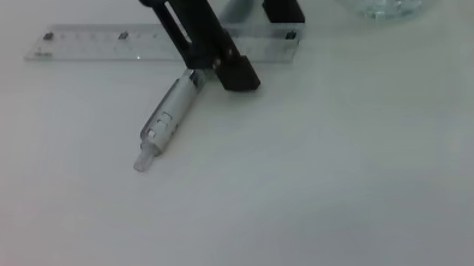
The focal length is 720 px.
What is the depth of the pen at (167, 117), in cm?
36.0
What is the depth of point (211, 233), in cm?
31.5
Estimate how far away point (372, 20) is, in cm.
40.5
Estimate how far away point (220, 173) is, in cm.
33.8
